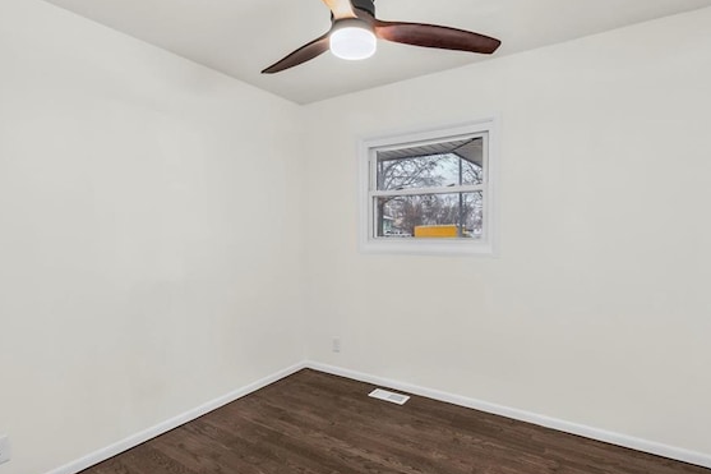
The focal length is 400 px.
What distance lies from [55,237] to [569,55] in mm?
3151

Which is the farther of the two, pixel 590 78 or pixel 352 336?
pixel 352 336

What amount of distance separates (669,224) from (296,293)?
281cm

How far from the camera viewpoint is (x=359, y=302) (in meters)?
3.43

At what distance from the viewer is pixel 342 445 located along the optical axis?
242cm

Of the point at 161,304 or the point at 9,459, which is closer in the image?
the point at 9,459

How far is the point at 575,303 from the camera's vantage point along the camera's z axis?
8.12 feet

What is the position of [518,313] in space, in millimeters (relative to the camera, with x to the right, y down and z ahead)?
(1108, 518, 2678)

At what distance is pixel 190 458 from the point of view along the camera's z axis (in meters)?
2.30

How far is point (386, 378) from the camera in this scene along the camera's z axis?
329cm

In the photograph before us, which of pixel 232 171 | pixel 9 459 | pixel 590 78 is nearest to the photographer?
pixel 9 459

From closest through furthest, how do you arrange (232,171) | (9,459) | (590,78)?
(9,459) → (590,78) → (232,171)

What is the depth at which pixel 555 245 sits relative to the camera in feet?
8.31

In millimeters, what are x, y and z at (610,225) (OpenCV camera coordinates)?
(1527, -69, 2346)

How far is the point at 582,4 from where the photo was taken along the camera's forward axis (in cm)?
204

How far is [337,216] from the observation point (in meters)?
3.55

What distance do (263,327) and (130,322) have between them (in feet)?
3.71

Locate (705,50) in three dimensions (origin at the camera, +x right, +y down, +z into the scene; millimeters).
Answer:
(1876, -999, 2078)

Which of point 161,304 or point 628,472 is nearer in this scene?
point 628,472

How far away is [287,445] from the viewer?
95.5 inches

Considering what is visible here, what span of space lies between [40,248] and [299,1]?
1825 mm

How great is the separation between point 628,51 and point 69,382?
11.9 feet

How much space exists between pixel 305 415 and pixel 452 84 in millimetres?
2604
